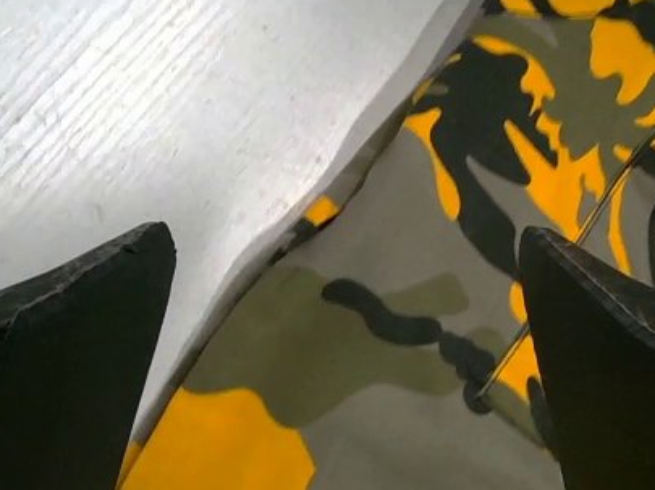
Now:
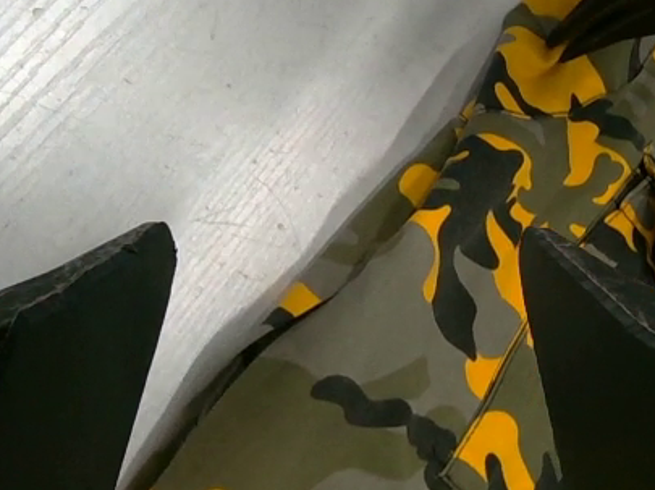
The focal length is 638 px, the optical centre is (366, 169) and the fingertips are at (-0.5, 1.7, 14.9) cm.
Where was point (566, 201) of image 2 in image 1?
[607, 119]
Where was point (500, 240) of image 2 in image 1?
[530, 155]
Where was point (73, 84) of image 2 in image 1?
[122, 27]
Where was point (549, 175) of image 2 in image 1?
[576, 85]
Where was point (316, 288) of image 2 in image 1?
[334, 199]
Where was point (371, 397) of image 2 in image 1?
[394, 310]
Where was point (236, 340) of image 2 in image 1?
[268, 246]
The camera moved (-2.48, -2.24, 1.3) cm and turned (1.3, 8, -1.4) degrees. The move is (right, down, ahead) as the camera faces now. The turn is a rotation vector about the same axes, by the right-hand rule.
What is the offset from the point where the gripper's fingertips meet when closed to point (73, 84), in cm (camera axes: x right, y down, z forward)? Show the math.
Same point in image 1: (122, 27)
Lens distortion: small
With the camera's turn undone = (122, 27) rotated by (-1.3, -8, 1.4) degrees = (19, 26)
Shift in y = 26 - 84 = -58 px
Pixels from centre = 26 - 169 = -143 px
Depth = (focal length × move down - pixels from centre × move ahead) / shift = (638 × (-2.24) - (-143) × 1.3) / (-58) = (-1429.12 - (-185.9)) / (-58) = -1243.22 / (-58) = 21.4 cm
Right of the camera = (x - centre x) × depth / focal length = (73 - 366) × 21.4 / 638 = -9.8 cm
Down from the camera = (y - centre y) × depth / focal length = (84 - 169) × 21.4 / 638 = -2.9 cm
From the fingertips = (right, down, depth) - fingertips = (-9.8, -2.9, 21.4) - (-0.5, 1.7, 14.9) = (-9.3, -4.6, 6.5) cm
If I closed now, would that point be between the fingertips? no
